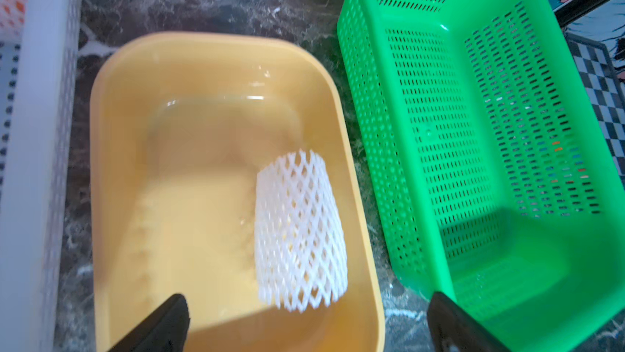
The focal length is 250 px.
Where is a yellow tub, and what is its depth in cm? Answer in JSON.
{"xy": [205, 104], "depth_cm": 22.3}
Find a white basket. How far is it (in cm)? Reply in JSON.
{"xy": [21, 191], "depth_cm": 9.4}
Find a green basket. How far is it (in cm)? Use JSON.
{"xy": [508, 219], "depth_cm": 32.1}
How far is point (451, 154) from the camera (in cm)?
31.3
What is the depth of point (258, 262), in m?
0.180
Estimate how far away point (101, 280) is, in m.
0.124
